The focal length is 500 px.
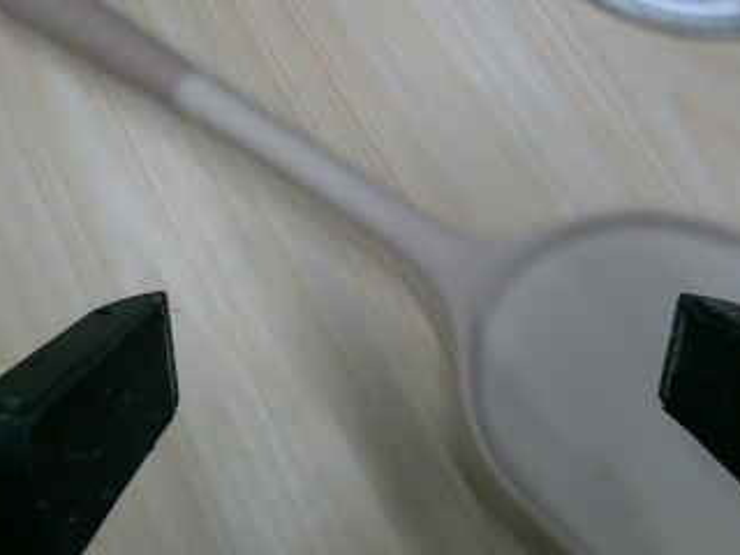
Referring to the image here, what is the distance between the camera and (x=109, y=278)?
16.5 cm

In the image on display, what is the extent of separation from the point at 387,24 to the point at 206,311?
0.113m

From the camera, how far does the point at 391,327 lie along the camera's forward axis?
0.513ft

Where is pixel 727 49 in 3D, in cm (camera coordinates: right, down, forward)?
(11.6, -7.4, 16.1)

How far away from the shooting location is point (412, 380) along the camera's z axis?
154mm

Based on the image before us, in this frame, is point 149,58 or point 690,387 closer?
point 690,387

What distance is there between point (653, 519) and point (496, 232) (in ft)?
0.312

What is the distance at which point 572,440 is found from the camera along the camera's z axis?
14.8 centimetres

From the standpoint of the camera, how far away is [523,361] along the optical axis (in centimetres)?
15.2

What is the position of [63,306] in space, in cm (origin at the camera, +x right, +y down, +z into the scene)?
(-10.0, 0.9, 16.4)

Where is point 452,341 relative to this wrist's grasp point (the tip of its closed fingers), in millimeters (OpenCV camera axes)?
(16, 13, 42)

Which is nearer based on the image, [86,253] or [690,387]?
[690,387]

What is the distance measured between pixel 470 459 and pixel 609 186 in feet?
0.312

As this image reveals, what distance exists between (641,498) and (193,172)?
172mm

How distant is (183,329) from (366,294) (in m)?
0.059

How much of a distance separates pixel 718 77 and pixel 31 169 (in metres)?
0.230

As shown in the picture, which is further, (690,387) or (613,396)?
(613,396)

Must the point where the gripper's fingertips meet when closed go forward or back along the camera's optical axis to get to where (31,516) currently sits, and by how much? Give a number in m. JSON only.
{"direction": "back", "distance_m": 0.054}

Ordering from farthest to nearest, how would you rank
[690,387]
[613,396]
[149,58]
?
[149,58] → [613,396] → [690,387]

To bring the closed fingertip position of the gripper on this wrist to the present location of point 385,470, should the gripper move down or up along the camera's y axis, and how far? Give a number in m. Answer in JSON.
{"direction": "down", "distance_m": 0.052}

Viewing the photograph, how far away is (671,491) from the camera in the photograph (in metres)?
0.144

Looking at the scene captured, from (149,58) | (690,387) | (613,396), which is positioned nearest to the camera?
(690,387)

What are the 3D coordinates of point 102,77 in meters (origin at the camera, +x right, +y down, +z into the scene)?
(-0.093, -0.070, 0.175)

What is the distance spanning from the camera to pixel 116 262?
165 millimetres

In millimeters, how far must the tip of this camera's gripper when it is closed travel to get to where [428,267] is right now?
48

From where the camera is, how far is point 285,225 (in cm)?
16.3

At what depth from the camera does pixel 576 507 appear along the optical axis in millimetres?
146
